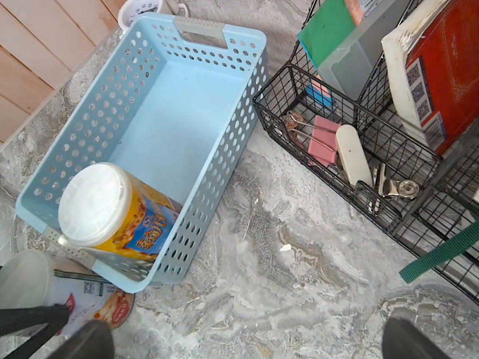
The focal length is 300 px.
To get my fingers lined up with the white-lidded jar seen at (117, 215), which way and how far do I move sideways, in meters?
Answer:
My estimate is 0.109 meters to the left.
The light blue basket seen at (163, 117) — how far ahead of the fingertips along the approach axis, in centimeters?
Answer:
38.3 centimeters.
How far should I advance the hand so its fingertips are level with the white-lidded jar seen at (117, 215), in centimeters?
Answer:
14.0 centimeters from the fingertips.
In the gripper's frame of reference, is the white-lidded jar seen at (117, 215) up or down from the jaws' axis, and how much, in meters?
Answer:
You'd move 0.059 meters down.
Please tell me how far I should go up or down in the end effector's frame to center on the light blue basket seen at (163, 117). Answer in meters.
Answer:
Move 0.064 meters down.
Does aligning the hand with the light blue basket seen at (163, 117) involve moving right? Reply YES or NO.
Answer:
NO.
